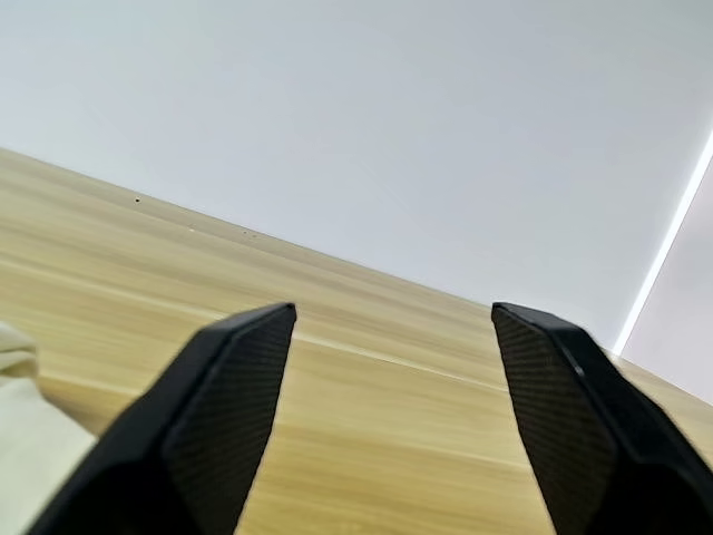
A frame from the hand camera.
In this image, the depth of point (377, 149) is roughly 56.9 centimetres.
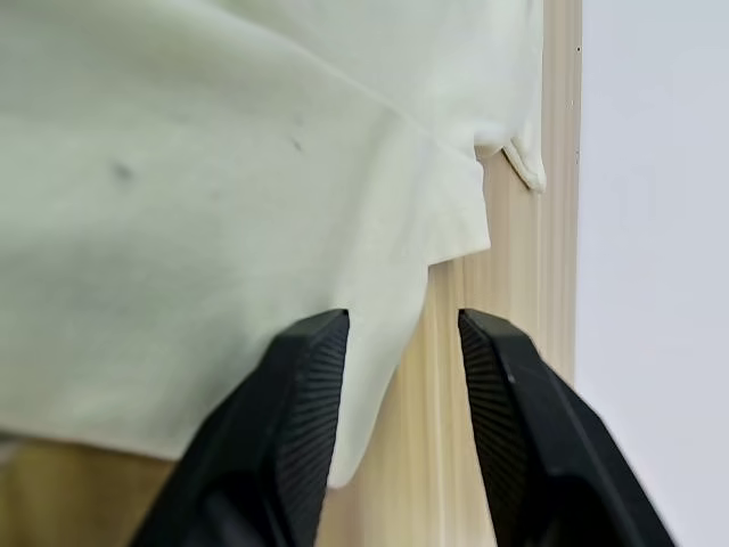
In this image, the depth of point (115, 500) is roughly 8.2 centimetres.
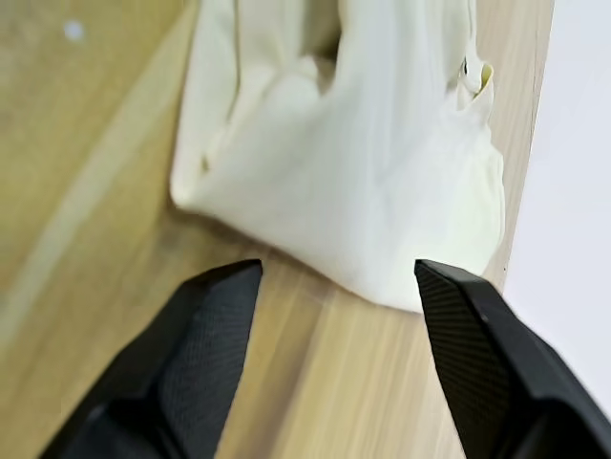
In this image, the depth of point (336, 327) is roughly 17.2 centimetres.
